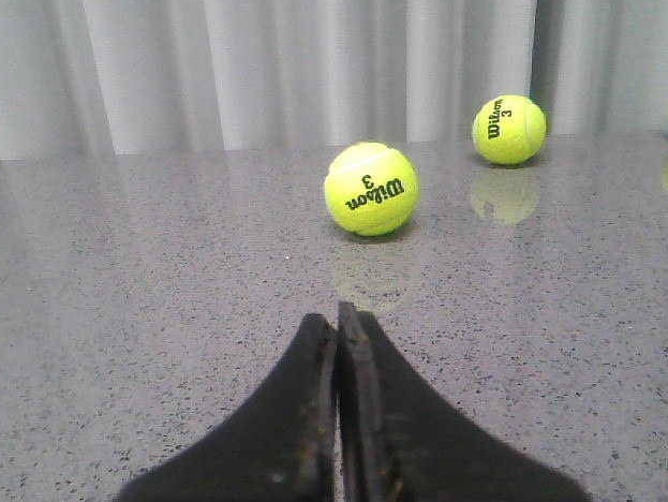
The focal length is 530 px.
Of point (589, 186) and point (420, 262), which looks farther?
point (589, 186)

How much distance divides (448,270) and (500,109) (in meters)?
0.241

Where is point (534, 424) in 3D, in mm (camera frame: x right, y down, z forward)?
(79, 68, 214)

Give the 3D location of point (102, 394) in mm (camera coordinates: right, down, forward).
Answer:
(-107, 66, 249)

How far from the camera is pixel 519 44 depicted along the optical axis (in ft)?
1.908

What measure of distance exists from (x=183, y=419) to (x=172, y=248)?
0.622 ft

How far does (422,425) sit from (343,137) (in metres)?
0.594

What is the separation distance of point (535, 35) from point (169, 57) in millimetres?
421

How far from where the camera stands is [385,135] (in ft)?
2.128

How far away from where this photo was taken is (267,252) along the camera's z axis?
375 mm

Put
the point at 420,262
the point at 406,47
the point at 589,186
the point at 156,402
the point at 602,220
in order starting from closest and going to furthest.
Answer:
the point at 156,402
the point at 420,262
the point at 602,220
the point at 589,186
the point at 406,47

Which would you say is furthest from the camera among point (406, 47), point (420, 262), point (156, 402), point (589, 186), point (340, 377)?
point (406, 47)

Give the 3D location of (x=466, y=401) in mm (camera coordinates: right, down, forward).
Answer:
(56, 64, 227)

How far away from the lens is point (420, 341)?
0.268 m

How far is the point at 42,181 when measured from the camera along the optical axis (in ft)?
1.910

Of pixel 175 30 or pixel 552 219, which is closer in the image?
pixel 552 219

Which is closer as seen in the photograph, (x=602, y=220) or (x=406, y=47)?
(x=602, y=220)

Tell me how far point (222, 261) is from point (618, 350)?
0.244m

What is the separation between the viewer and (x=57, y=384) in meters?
0.258

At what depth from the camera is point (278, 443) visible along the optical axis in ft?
0.214

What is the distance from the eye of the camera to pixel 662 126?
623 mm

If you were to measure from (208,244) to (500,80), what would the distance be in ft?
1.314

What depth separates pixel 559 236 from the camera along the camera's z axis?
36.9 cm
